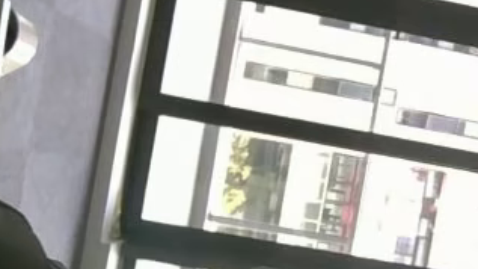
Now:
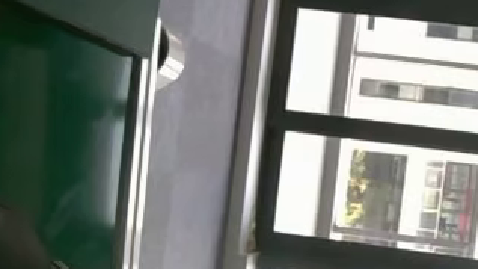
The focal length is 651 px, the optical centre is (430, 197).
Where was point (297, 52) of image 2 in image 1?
[176, 33]
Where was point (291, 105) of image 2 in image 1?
[166, 88]
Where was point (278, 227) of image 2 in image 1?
[146, 215]
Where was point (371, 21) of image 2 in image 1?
[260, 5]
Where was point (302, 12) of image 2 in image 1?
out of view
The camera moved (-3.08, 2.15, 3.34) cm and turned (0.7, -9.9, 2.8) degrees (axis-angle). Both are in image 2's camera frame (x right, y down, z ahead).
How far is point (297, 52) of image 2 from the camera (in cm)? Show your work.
Same point in image 1: (176, 33)
Lens distortion: small
Corrected for the turn = (176, 33) rotated by (-0.7, 9.9, -2.8) degrees = (292, 59)
Parallax in y = 59 - 52 = 7 px, too small to triangulate
Estimated depth ~ 285.1 cm
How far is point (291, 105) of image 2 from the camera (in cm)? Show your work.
Same point in image 1: (166, 88)
Lens distortion: small
Corrected for the turn = (166, 88) rotated by (-0.7, 9.9, -2.8) degrees = (285, 111)
Parallax in x = 285 - 291 = -6 px, too small to triangulate
Estimated depth ~ 285.1 cm
